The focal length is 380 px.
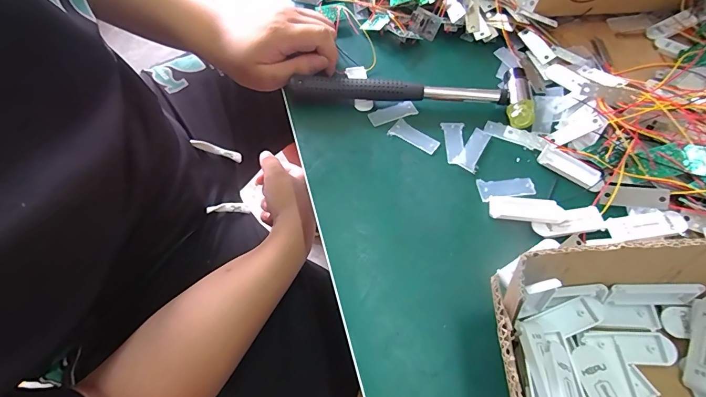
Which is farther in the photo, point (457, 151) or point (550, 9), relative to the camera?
point (550, 9)

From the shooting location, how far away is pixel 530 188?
1.087 ft

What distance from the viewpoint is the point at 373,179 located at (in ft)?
1.13

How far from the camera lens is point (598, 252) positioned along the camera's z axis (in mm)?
217

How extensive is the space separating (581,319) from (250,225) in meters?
0.39

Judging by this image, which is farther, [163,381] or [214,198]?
[214,198]

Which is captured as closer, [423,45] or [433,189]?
[433,189]

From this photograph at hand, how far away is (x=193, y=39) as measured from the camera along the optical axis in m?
0.41

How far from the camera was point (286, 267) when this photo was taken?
1.337ft

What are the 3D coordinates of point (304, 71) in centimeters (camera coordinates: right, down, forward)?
(-4.9, -13.1, 38.9)

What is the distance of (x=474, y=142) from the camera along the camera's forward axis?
360 mm

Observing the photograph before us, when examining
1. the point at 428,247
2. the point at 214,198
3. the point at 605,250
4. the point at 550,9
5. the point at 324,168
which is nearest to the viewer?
the point at 605,250

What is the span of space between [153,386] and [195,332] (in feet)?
0.17

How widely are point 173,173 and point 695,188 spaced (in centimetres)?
47.7

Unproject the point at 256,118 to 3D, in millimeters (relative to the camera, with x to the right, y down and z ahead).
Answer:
(-155, -129, 609)

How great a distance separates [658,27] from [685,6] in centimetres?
3.1

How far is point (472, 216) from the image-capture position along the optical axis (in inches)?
12.69

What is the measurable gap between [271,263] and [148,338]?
12.9 cm

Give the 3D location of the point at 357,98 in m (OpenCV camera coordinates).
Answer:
(0.005, -0.100, 0.380)

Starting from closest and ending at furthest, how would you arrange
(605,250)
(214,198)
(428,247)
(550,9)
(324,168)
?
(605,250) < (428,247) < (324,168) < (550,9) < (214,198)

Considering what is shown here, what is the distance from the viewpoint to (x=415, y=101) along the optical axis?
384mm

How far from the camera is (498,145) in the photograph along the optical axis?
1.184 ft

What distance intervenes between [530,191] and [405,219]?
11.3 centimetres
